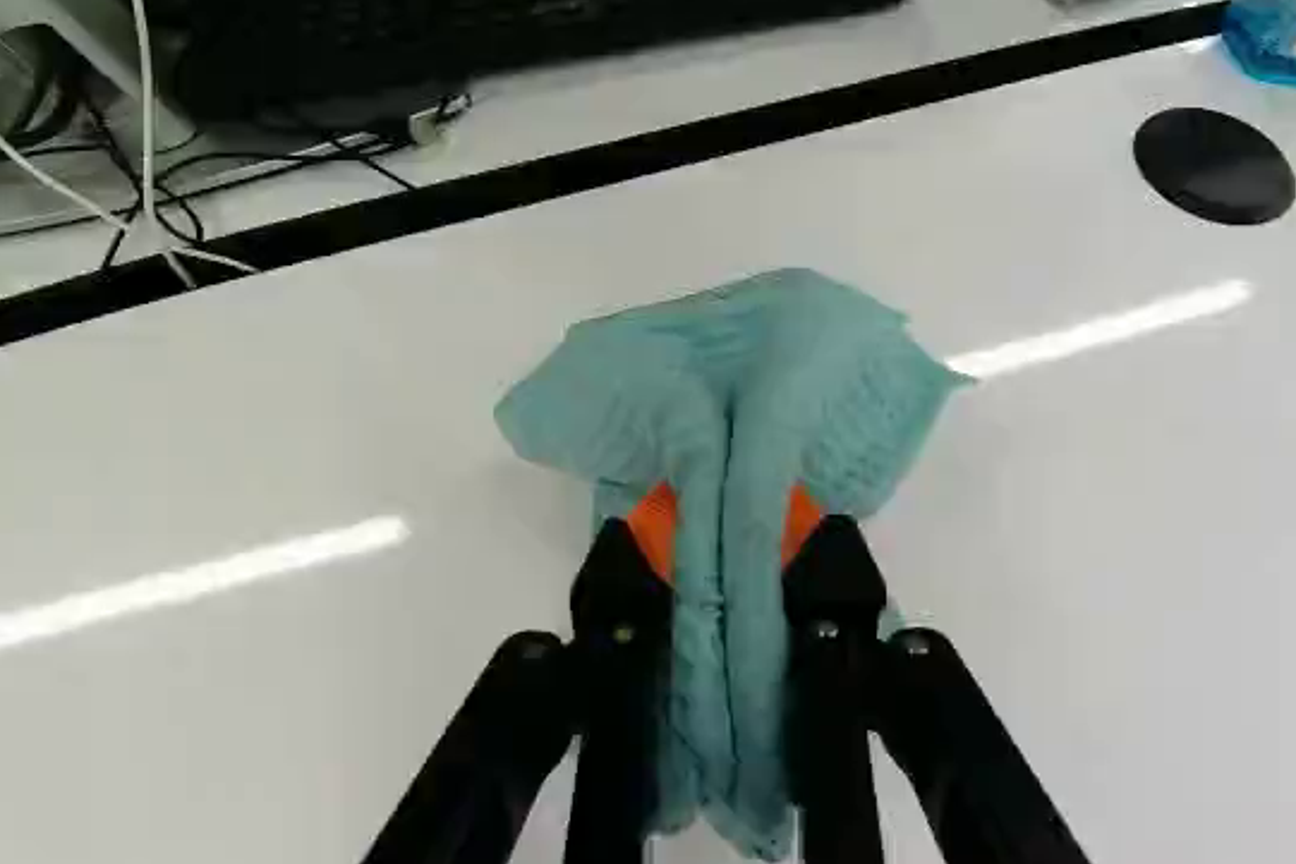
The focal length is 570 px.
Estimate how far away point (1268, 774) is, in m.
0.206
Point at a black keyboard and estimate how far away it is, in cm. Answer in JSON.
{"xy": [446, 10], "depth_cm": 32.9}
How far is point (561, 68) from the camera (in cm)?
35.5
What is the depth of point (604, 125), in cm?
33.6
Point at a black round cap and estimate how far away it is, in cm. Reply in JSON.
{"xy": [1201, 159], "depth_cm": 32.7}
